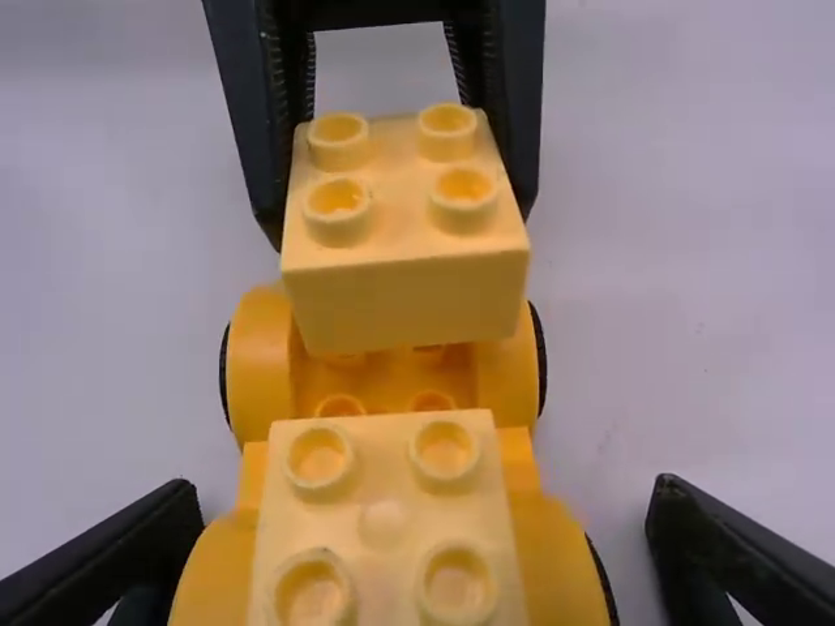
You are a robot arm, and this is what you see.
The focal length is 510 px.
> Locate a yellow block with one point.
(401, 296)
